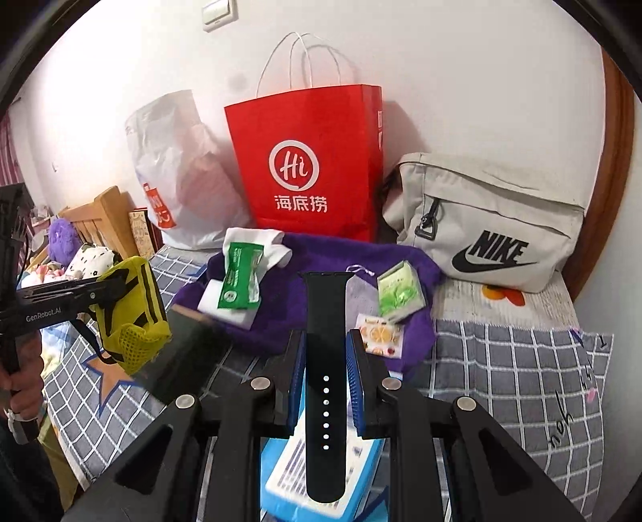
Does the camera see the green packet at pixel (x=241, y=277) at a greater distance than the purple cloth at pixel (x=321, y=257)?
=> Nope.
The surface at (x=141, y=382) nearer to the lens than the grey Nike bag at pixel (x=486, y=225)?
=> Yep.
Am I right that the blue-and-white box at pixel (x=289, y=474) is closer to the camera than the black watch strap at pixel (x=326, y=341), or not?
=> Nope.
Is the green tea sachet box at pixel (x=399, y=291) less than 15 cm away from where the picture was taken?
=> Nope.
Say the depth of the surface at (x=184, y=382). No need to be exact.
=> 23 cm.
